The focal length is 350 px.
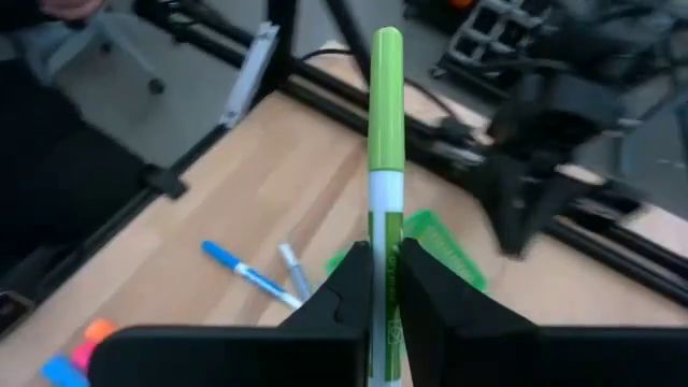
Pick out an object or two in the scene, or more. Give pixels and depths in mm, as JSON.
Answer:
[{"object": "green-and-white felt-tip marker", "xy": [386, 161], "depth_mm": 98}]

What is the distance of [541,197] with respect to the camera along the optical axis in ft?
0.856

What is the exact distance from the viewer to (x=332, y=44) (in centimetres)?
59.8

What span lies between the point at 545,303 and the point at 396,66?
42.9 cm

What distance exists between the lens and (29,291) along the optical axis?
0.310 metres

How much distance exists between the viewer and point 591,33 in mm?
264

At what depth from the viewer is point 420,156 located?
49.8 centimetres

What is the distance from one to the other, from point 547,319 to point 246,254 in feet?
1.190

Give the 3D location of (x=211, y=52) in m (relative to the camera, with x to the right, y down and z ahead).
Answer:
(-0.215, -0.228, 0.552)

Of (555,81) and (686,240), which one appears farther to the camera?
(686,240)

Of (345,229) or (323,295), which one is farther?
(345,229)

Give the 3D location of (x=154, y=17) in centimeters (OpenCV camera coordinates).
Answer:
(-30.6, -28.2, 54.9)

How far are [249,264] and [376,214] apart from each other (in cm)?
31.1

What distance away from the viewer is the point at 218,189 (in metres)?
0.420

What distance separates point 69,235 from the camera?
36.3 centimetres

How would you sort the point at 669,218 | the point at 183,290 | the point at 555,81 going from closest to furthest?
the point at 555,81, the point at 183,290, the point at 669,218

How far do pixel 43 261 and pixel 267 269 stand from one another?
8.16 inches

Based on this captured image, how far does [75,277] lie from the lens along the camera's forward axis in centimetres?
33.6
